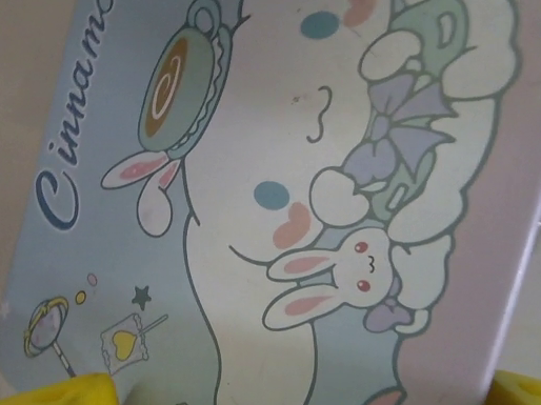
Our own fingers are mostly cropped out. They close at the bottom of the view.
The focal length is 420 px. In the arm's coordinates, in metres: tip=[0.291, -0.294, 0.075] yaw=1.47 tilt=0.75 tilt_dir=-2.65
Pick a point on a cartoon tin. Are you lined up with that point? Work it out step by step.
Cartoon tin: pixel (295, 198)
Spot straight below the gripper: (291, 393)
Offset right in the picture ≈ 0.007 m
Offset up in the picture ≈ 0.042 m
Picture right, in the arm's axes = (cos(yaw), sin(yaw)) = (cos(1.47), sin(1.47)) = (0.101, 0.995)
Picture up, in the arm's axes = (-sin(yaw), cos(yaw)) = (-0.995, 0.101)
Move = offset right · picture right + offset up · picture up = 0.007 · (0.101, 0.995) + 0.042 · (-0.995, 0.101) = (-0.041, 0.011) m
New position = tip + move = (0.291, -0.294) + (-0.041, 0.011) = (0.250, -0.283) m
Length of the move = √((-0.041)² + 0.011²) = 0.042 m
Lined up (within 0.02 m)? 0.042 ≥ 0.02, so no
